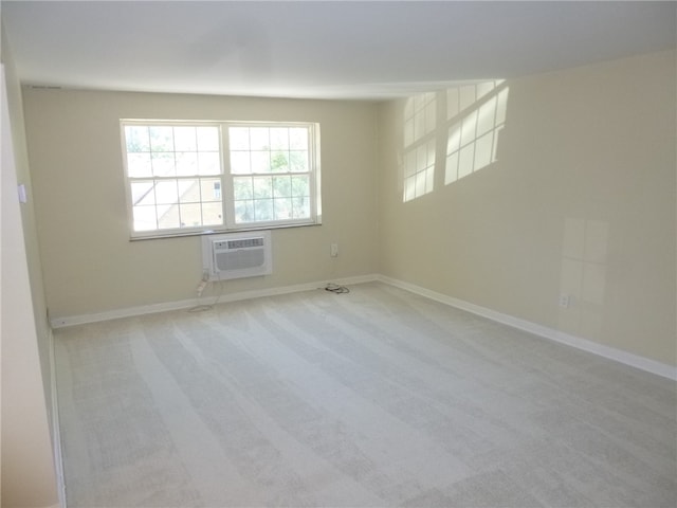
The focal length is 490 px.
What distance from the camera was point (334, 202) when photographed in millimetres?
5723

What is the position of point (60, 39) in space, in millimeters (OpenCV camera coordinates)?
(-1482, -1143, 2609)

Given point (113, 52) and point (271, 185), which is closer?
point (113, 52)

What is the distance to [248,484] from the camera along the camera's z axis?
2209 millimetres

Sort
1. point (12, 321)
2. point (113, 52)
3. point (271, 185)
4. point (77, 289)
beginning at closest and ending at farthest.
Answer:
point (12, 321) → point (113, 52) → point (77, 289) → point (271, 185)

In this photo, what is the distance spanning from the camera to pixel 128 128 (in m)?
4.68

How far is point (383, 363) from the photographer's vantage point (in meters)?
3.54

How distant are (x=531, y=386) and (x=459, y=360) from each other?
57cm

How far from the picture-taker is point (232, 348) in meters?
3.87

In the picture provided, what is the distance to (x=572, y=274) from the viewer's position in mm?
3758

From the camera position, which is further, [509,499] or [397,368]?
[397,368]

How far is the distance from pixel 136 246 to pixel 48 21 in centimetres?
273

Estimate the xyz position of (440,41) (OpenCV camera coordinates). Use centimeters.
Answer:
(57, -119, 273)

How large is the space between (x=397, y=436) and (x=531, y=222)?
230 centimetres

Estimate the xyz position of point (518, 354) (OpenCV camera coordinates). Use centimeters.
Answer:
(134, 75, 364)

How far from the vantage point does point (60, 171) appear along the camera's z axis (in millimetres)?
4363

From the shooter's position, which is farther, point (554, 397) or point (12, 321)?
point (554, 397)

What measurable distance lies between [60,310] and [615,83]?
4.88 m

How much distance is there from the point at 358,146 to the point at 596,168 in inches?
112

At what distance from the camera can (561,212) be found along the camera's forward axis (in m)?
3.79

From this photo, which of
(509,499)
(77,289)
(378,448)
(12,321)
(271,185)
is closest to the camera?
(12,321)

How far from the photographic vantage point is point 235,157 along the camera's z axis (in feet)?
17.0

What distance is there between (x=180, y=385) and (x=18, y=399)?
144 cm
